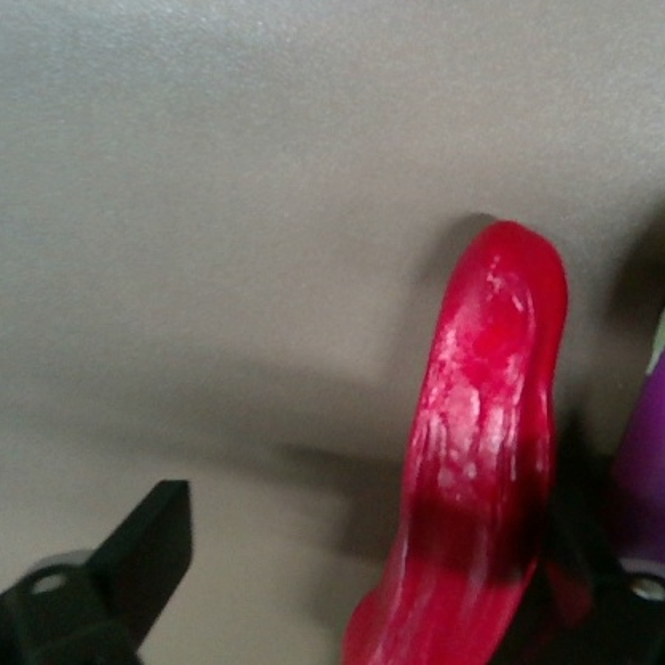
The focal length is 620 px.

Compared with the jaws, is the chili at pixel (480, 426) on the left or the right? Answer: right
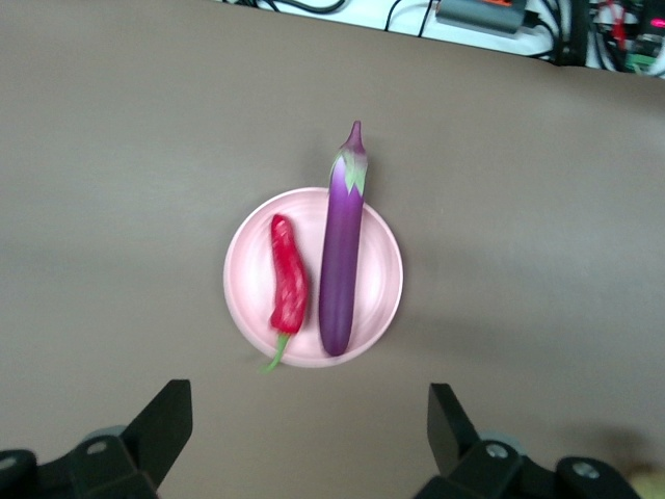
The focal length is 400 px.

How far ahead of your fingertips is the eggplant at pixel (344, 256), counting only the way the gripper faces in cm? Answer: approx. 25.8 cm
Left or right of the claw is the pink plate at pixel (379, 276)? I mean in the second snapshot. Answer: right
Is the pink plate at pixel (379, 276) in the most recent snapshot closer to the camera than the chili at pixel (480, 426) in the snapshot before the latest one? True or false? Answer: false
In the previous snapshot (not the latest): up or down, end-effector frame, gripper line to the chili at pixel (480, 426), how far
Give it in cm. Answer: up by 3.5 cm
